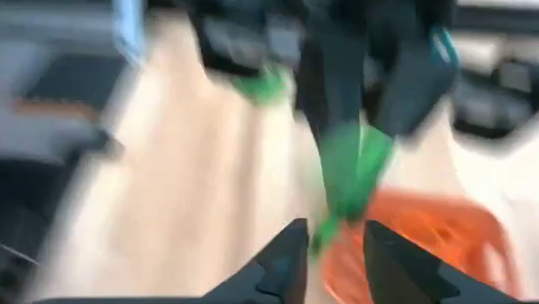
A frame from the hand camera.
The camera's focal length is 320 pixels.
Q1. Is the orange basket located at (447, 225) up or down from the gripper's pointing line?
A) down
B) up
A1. A

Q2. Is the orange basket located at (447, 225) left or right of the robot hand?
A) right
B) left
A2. A

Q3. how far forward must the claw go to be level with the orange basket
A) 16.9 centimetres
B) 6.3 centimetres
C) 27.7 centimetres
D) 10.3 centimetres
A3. A

